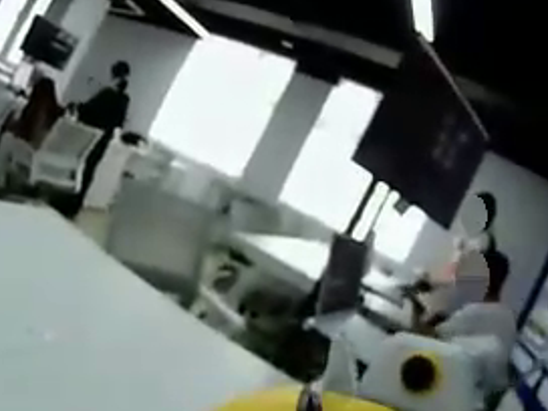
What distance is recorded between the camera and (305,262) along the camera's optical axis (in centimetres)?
259.4

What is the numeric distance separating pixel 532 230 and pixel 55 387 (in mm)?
4553

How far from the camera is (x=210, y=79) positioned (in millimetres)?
5469

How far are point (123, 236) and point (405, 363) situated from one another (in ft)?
4.855

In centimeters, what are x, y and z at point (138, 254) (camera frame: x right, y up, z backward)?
(-52.6, -19.1, -158.4)

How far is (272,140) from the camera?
5147 mm

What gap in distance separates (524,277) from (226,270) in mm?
3192

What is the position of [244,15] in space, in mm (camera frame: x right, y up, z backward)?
(-354, 2096, -4388)

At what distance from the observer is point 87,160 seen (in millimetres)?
3242

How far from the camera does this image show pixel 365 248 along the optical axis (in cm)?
130.2

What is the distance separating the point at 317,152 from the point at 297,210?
727mm

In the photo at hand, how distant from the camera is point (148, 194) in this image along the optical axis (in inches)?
64.02

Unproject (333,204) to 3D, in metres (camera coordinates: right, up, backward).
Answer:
(0.676, 0.008, -4.832)

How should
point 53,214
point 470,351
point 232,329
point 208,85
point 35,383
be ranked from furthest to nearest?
1. point 208,85
2. point 232,329
3. point 53,214
4. point 35,383
5. point 470,351

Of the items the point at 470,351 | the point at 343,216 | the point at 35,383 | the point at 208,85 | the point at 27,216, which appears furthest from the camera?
the point at 208,85

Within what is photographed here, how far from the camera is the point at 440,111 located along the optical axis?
105.4cm

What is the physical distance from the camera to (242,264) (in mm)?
2456

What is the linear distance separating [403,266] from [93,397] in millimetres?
4105

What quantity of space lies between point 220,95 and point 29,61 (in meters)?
2.732

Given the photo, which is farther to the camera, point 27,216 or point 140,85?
point 140,85

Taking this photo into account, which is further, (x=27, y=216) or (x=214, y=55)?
(x=214, y=55)

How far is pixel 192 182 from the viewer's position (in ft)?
14.763

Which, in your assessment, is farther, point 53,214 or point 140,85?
point 140,85
